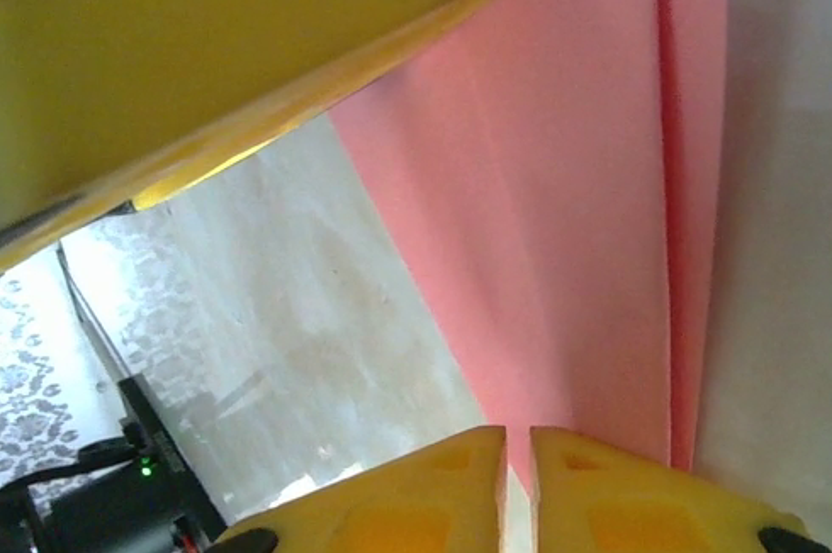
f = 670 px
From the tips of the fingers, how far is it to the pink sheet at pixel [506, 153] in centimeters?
Roughly 4.3 centimetres.
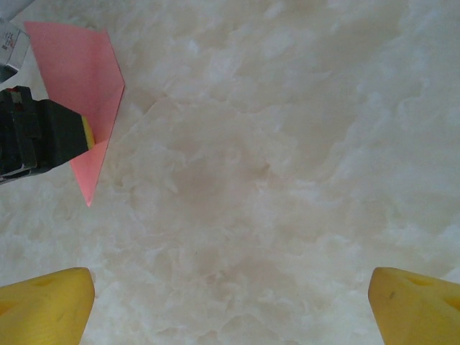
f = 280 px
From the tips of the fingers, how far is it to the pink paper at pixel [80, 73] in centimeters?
Roughly 33.5 centimetres.
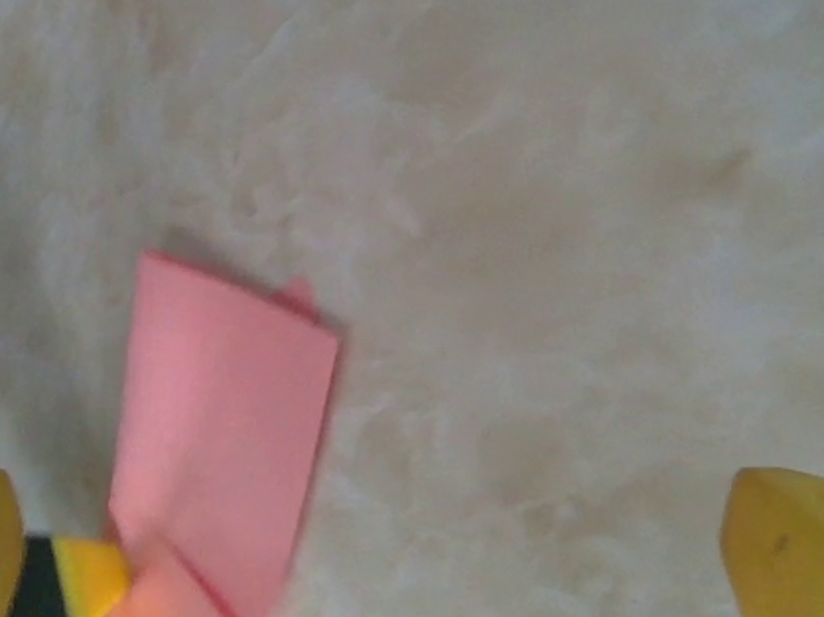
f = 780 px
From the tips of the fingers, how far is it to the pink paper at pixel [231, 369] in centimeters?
Roughly 17.7 centimetres.
